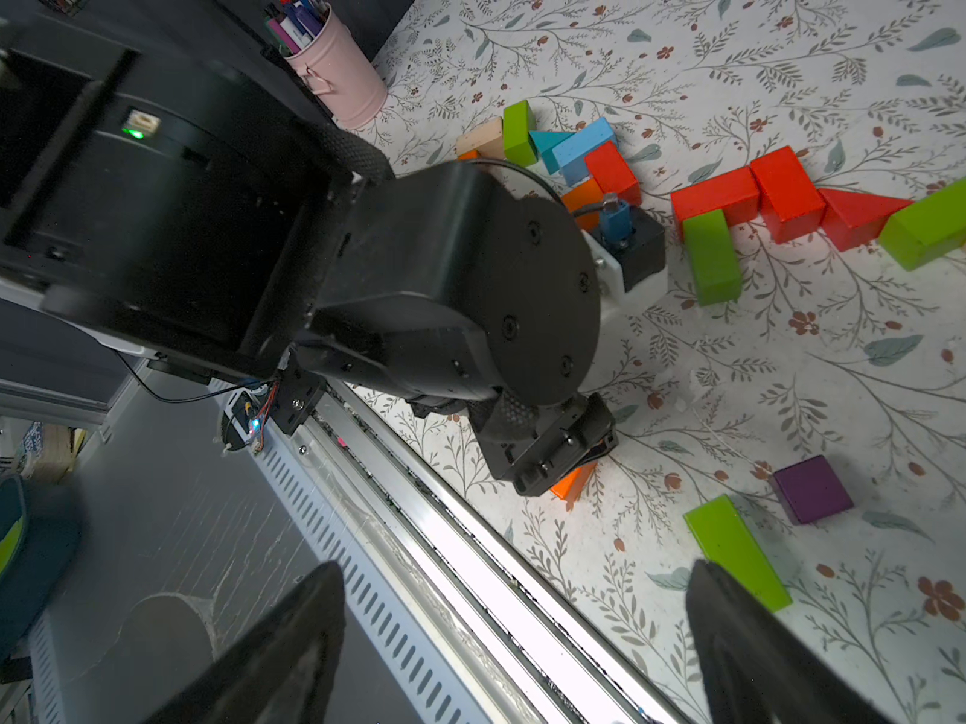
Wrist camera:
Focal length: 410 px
Are your fingers closer to the green block at (932,227) or the purple cube? Format: JSON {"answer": "purple cube"}
